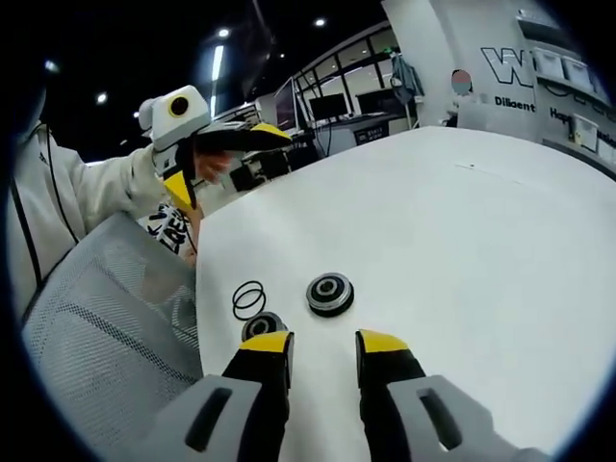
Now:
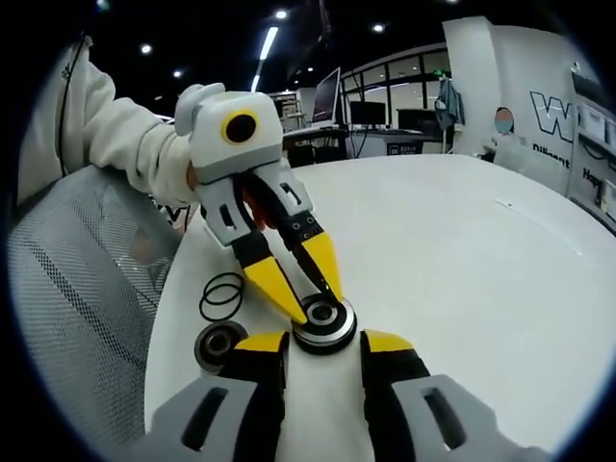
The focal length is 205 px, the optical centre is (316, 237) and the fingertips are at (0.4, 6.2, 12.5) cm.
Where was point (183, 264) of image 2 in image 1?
[207, 283]
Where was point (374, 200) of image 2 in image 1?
[349, 193]
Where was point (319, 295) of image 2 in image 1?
[321, 277]
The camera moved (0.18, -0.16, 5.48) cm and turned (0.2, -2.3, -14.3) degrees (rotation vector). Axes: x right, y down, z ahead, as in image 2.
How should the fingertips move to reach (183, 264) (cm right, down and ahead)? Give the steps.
Match in image 1: (207, 283)
Lens distortion: too large to triangulate
Depth ≈ 22.1 cm
Right of the camera ≈ -17.1 cm
Down from the camera ≈ 3.5 cm
Offset = (right, down, depth) - fingertips = (-17.1, 3.5, 22.1) - (0.4, 6.2, 12.5) = (-17.5, -2.7, 9.6) cm
Between the fingers? no
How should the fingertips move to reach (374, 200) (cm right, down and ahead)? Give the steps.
Match in image 1: (349, 193)
Lens distortion: small
With the camera's turn undone = (349, 193) rotated by (-0.2, 2.3, 14.3) degrees = (367, 204)
Parallax in x = 367 - 374 = -7 px, too small to triangulate
Depth ≈ 32.5 cm
Right of the camera ≈ 9.6 cm
Down from the camera ≈ -6.1 cm
Offset = (right, down, depth) - fingertips = (9.6, -6.1, 32.5) - (0.4, 6.2, 12.5) = (9.2, -12.3, 20.0) cm
Between the fingers? no
